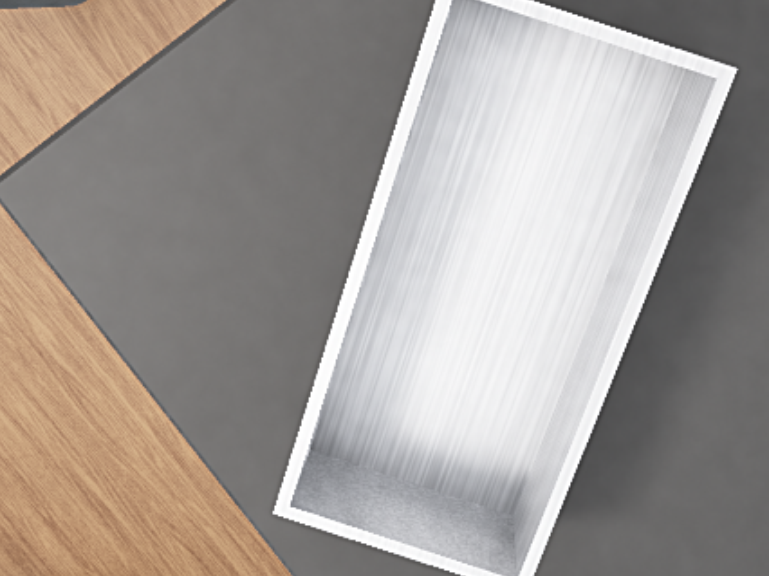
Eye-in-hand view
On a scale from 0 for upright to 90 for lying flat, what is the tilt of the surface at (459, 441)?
90 degrees

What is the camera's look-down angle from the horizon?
75 degrees

